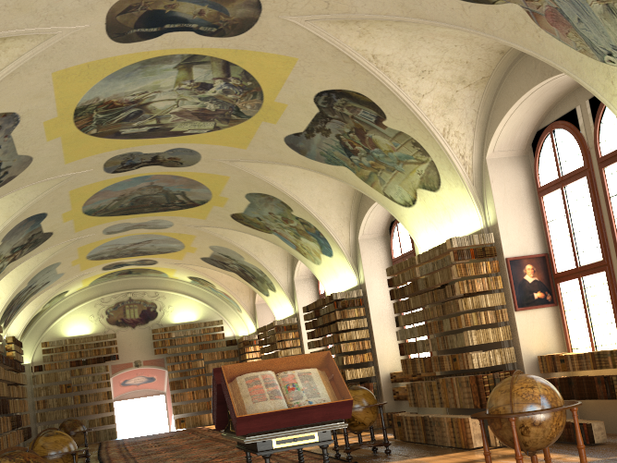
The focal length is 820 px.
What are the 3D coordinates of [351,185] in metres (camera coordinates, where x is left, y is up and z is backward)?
(-1.01, 1.08, -19.47)

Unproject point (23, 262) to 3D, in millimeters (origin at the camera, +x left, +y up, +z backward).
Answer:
(9603, -1053, -27128)

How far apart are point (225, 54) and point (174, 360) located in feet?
83.9

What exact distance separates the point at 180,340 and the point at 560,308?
2549cm

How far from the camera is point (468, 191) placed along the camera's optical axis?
15849 millimetres

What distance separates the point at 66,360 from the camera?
37.4m

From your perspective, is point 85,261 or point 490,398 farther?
point 85,261

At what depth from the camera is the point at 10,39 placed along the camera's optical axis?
11.8 meters

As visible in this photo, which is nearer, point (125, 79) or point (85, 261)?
point (125, 79)

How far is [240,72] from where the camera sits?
50.1 ft

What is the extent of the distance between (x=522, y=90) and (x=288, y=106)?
471cm

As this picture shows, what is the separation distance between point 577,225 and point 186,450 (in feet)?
45.3

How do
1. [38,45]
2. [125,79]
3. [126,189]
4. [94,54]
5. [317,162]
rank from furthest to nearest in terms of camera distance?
[126,189] → [317,162] → [125,79] → [94,54] → [38,45]

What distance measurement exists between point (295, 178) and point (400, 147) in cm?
555

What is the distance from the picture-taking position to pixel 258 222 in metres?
25.7

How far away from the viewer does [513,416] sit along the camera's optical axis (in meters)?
9.22

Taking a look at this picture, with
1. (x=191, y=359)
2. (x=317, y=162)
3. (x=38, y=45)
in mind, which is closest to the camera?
(x=38, y=45)

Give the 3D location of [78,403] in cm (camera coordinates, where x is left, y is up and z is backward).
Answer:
(1046, -779, -3639)

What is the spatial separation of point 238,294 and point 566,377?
24.7 metres

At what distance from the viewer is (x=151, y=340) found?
38588mm

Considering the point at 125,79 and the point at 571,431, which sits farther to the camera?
the point at 125,79

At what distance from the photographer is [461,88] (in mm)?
14955

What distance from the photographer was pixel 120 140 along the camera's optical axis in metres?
18.3
